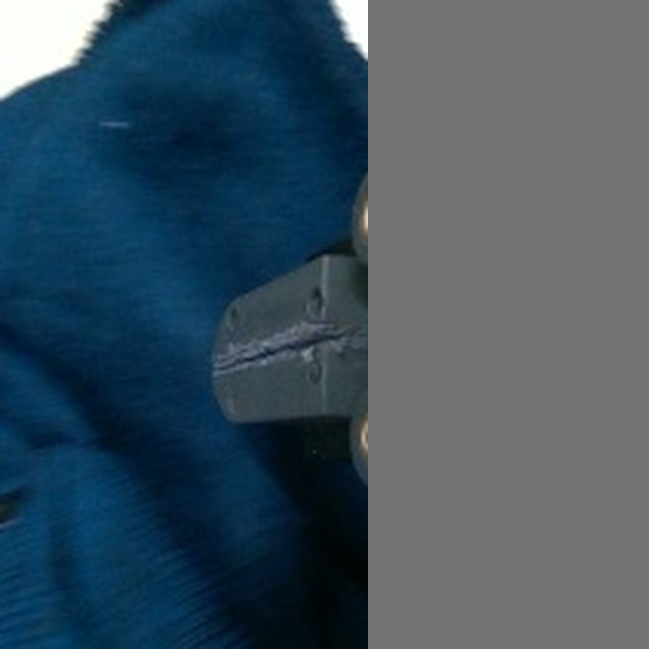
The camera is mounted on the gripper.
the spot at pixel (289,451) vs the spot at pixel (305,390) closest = spot at pixel (305,390)
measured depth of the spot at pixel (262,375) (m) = 0.090
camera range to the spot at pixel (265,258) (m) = 0.124
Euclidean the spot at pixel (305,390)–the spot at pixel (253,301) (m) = 0.018
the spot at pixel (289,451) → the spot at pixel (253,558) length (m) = 0.025
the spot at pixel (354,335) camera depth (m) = 0.078
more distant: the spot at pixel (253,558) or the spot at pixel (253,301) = spot at pixel (253,558)
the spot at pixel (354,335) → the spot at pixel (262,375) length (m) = 0.017
